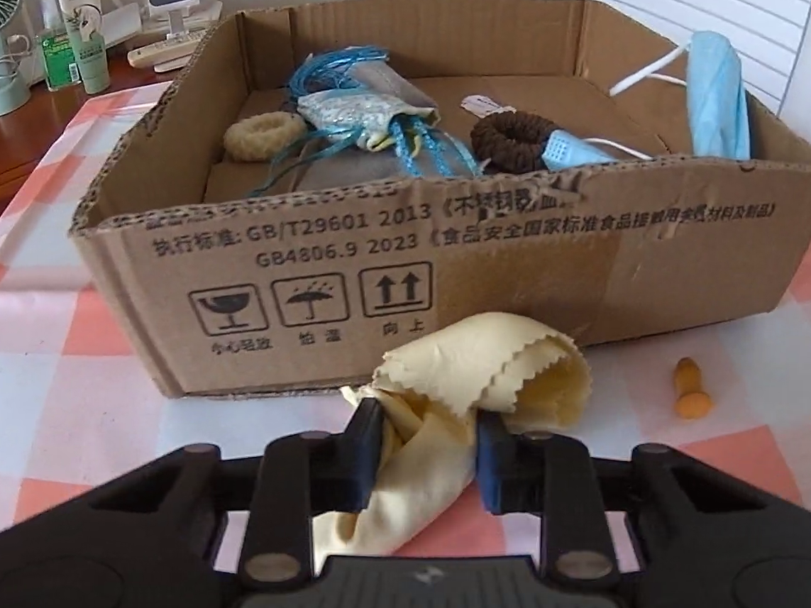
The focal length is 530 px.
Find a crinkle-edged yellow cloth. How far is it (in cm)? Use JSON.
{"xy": [499, 362], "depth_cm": 12.8}
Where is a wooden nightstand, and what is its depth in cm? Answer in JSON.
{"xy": [10, 137], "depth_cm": 43.9}
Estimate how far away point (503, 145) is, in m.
0.24
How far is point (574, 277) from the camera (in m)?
0.16
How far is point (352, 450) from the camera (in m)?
0.10
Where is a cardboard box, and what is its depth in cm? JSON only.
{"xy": [290, 291], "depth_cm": 14.2}
